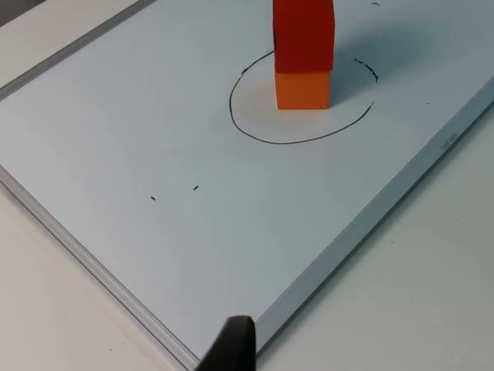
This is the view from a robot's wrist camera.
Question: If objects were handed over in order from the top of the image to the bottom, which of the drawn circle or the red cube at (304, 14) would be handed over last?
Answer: The drawn circle.

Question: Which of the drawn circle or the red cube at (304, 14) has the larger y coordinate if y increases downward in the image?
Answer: The drawn circle.

